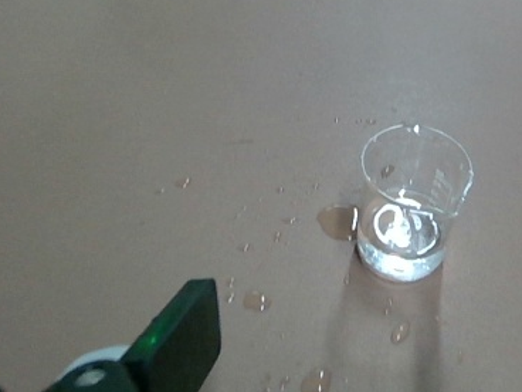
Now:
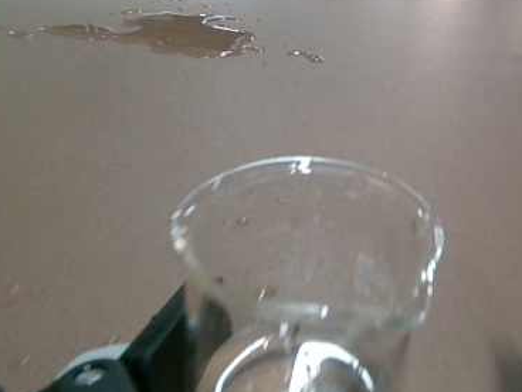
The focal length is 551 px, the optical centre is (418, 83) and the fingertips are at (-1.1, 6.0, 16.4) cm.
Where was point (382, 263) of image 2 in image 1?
[448, 176]
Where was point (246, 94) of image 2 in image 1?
[372, 15]
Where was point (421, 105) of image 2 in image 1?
[502, 31]
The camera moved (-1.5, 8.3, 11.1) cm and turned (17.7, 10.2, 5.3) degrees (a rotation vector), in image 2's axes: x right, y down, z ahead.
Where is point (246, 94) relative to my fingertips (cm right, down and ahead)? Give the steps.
Same point in image 1: (372, 15)
Lens distortion: small
Corrected for the turn = (372, 15) rotated by (-17.7, -10.2, -5.3) degrees = (271, 197)
Parallax in y = 197 - 94 = 103 px
Pixels from centre = 197 - 83 = 114 px
Depth = (focal length · move down - pixels from centre · move ahead) / parallax = (551 · 8.3 - 114 · 11.1) / 103 = (4573.3 - 1265.4) / 103 = 3307.9 / 103 = 32.1 cm
Right of the camera = (x - centre x) · depth / focal length = (246 - 418) · 32.1 / 551 = -10.0 cm
Down from the camera = (y - centre y) · depth / focal length = (94 - 83) · 32.1 / 551 = 0.6 cm
From the fingertips = (right, down, depth) - fingertips = (-10.0, 0.6, 32.1) - (-1.1, 6.0, 16.4) = (-8.9, -5.4, 15.7) cm
Is that point where the fingertips would close? no
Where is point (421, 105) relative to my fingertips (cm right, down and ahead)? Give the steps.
Same point in image 1: (502, 31)
Lens distortion: small
Corrected for the turn = (502, 31) rotated by (-17.7, -10.2, -5.3) degrees = (406, 200)
Parallax in y = 200 - 105 = 95 px
Pixels from centre = 200 - 83 = 117 px
Depth = (focal length · move down - pixels from centre · move ahead) / parallax = (551 · 8.3 - 117 · 11.1) / 95 = (4573.3 - 1298.7) / 95 = 3274.6 / 95 = 34.5 cm
Right of the camera = (x - centre x) · depth / focal length = (421 - 418) · 34.5 / 551 = 0.2 cm
Down from the camera = (y - centre y) · depth / focal length = (105 - 83) · 34.5 / 551 = 1.4 cm
From the fingertips = (right, down, depth) - fingertips = (0.2, 1.4, 34.5) - (-1.1, 6.0, 16.4) = (1.3, -4.6, 18.1) cm
Is that point where the fingertips would close? no
